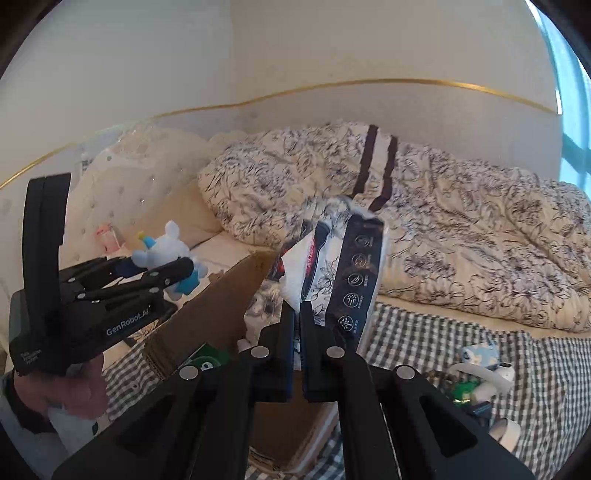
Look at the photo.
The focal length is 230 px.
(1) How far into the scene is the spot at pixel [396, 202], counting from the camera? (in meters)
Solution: Around 0.676 m.
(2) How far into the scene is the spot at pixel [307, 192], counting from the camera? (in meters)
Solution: Around 0.775 m.
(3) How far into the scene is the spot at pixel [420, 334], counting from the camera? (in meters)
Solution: Around 0.360 m.
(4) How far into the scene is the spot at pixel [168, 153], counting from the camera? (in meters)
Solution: Around 1.046 m.
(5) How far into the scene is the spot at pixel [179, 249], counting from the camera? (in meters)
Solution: Around 0.189 m.
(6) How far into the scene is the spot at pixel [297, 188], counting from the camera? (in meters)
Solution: Around 0.788 m.
